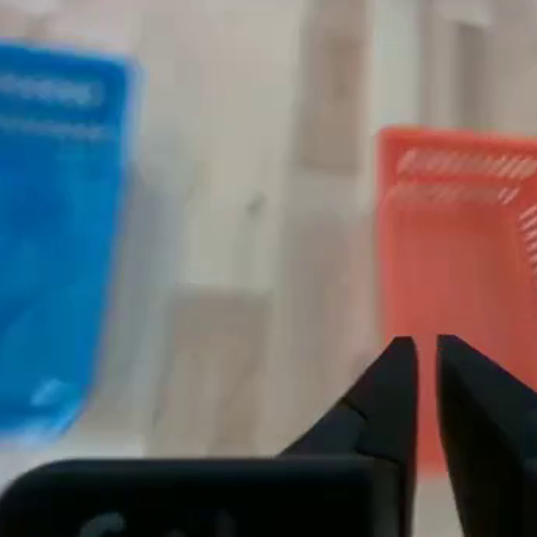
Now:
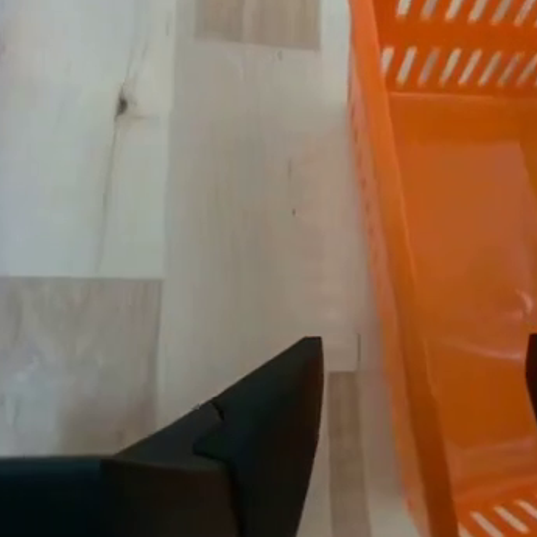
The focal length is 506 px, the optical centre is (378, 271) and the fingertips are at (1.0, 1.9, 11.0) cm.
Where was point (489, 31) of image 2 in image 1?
[453, 176]
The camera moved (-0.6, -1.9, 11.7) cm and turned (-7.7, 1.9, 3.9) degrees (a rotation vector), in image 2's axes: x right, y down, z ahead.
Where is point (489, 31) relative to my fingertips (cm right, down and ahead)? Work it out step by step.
Match in image 1: (453, 176)
Lens distortion: small
Without the rotation = (453, 176) rotated by (7.7, -1.9, -3.9) degrees = (429, 99)
Disparity in y = 99 - 31 = 68 px
Pixels from centre = 99 - 271 = -172 px
Depth = (focal length * move down - pixels from centre * move ahead) / disparity = (506 * (-1.9) - (-172) * 11.7) / 68 = (-961.4 - (-2012.4)) / 68 = 1051 / 68 = 15.5 cm
Right of the camera = (x - centre x) * depth / focal length = (489 - 378) * 15.5 / 506 = 3.4 cm
Down from the camera = (y - centre y) * depth / focal length = (31 - 271) * 15.5 / 506 = -7.4 cm
Offset = (right, down, depth) - fingertips = (3.4, -7.4, 15.5) - (1.0, 1.9, 11.0) = (2.4, -9.3, 4.5) cm
Is that point where the fingertips would close? no
